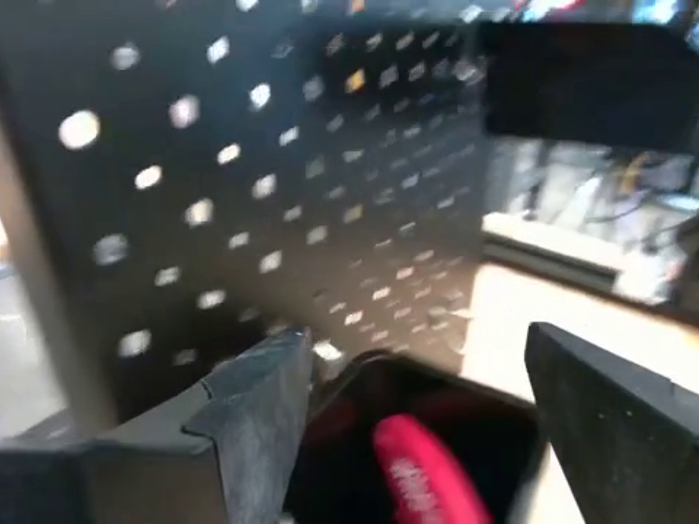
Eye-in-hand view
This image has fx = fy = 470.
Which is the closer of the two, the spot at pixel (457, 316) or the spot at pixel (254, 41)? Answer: The spot at pixel (254, 41)
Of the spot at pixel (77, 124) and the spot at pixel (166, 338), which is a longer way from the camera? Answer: The spot at pixel (166, 338)
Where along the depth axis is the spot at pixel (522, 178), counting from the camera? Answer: 225.9 cm
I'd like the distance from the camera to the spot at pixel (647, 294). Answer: 56.1 cm
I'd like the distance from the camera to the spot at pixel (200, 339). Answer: 13.6 cm
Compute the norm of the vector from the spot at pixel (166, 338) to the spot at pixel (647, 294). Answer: 60.4 cm
